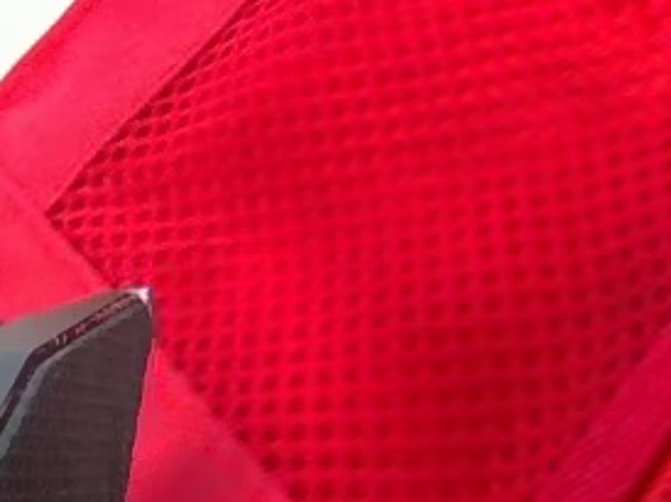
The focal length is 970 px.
In this image, the depth of the spot at column 248, row 285 is roughly 117 mm.
In this image, the depth of the spot at column 133, row 104 is roughly 139 mm.
In this image, the depth of the spot at column 162, row 204 is roughly 128 mm.
In this image, the depth of the spot at column 471, row 108 is roughly 115 mm.
In this image, the depth of the spot at column 253, row 233 is roughly 120 mm.
In this image, the depth of the spot at column 478, row 258 is roughly 105 mm.
